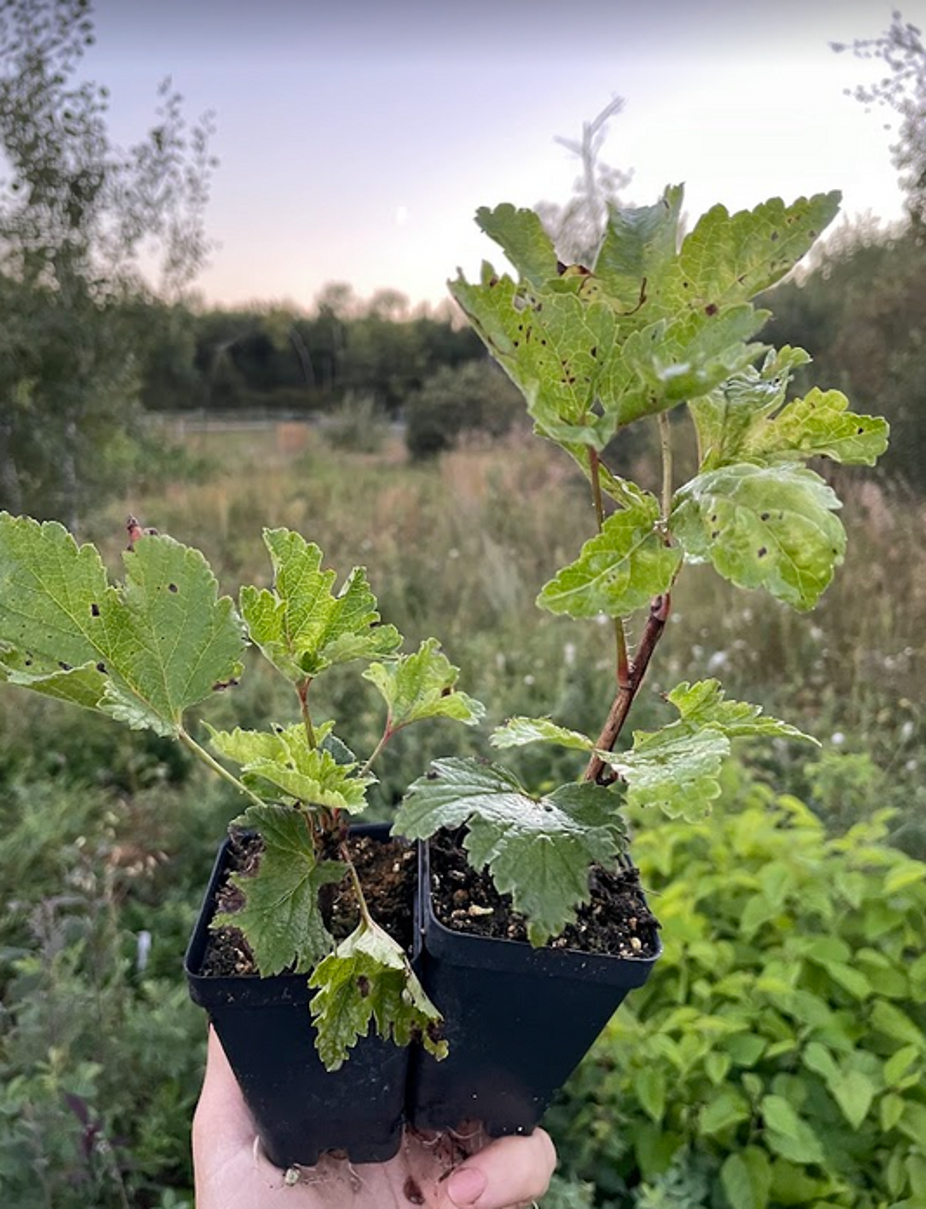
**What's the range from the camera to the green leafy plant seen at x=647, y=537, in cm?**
36.4

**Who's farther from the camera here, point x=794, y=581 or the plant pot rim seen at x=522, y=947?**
plant pot rim seen at x=522, y=947

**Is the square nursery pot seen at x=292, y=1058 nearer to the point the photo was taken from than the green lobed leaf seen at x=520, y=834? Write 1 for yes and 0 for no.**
0

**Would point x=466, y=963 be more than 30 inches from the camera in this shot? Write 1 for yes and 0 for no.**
0

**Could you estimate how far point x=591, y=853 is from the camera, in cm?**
38.7

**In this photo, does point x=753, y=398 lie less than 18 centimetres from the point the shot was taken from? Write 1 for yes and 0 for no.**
0

